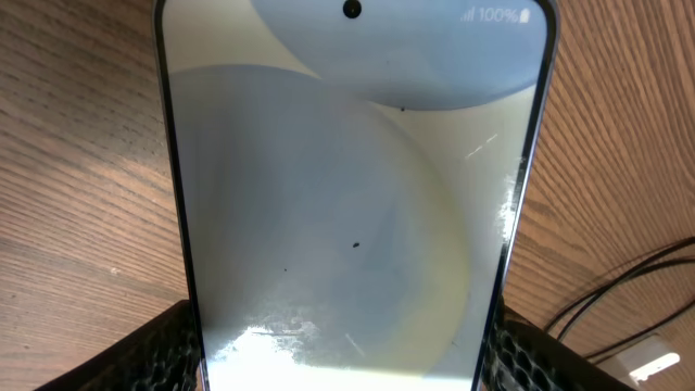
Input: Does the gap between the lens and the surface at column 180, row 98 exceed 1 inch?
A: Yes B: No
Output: A
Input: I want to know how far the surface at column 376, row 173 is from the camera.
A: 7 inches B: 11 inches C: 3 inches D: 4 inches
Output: C
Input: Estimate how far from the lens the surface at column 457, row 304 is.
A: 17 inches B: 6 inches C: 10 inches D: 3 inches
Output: D
